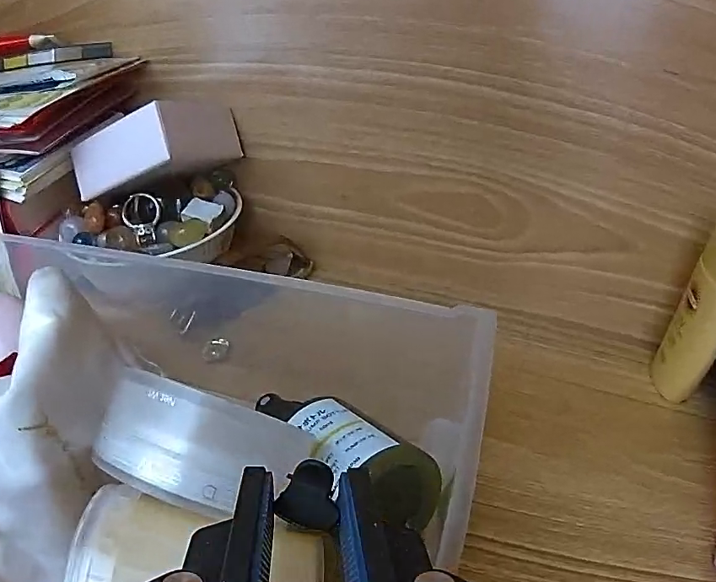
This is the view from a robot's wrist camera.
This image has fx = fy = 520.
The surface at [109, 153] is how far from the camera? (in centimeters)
25.2cm
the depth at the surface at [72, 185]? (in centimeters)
27.2cm
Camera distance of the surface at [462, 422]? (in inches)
5.7in
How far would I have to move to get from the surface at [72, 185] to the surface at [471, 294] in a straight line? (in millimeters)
250mm
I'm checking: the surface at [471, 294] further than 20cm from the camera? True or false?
True
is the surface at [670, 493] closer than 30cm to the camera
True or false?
True
